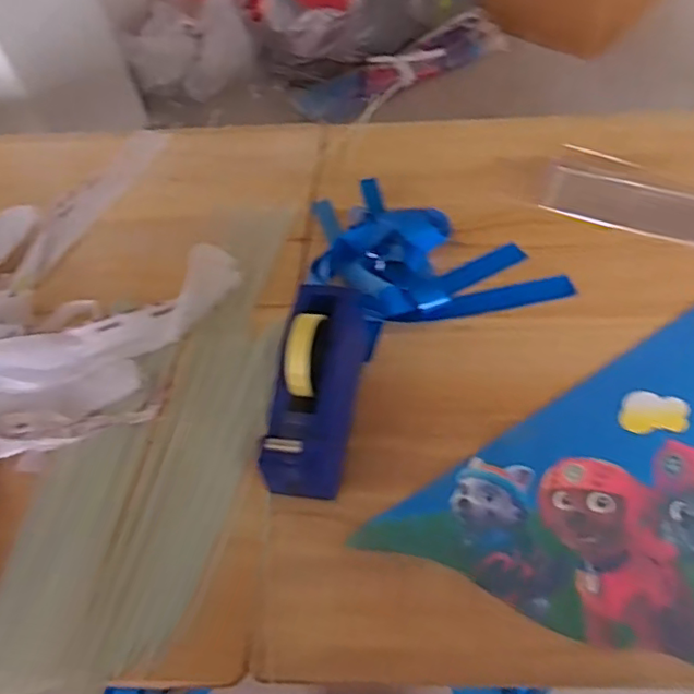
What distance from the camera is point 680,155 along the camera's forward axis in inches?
34.00

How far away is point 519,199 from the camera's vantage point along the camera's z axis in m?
0.873

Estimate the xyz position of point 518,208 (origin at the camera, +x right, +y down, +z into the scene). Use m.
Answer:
(0.232, -0.185, 0.866)

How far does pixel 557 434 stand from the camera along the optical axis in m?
0.664

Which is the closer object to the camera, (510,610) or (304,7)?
(510,610)

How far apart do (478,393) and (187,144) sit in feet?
1.967

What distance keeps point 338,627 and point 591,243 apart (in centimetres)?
54.4

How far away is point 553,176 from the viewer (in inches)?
34.81

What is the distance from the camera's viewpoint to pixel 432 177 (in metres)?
0.908

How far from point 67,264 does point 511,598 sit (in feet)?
2.229

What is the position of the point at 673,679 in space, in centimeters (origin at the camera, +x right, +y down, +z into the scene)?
(26.4, 26.8, 51.0)

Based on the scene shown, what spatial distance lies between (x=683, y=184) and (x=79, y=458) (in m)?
0.819

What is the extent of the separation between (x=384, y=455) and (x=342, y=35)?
4.767 ft

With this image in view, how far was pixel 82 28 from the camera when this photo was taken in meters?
1.661

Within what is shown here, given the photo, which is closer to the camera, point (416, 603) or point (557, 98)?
point (416, 603)

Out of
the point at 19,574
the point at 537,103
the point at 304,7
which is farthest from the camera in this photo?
the point at 537,103

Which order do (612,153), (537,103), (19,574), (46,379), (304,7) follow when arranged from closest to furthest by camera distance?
(19,574) < (46,379) < (612,153) < (304,7) < (537,103)

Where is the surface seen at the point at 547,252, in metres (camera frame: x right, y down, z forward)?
(0.253, -0.119, 0.810)

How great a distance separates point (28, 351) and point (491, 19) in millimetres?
1706

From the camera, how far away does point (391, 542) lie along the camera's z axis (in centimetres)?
61.1

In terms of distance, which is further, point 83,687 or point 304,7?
point 304,7

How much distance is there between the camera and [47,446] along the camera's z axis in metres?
0.703

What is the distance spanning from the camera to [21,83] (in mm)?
1494
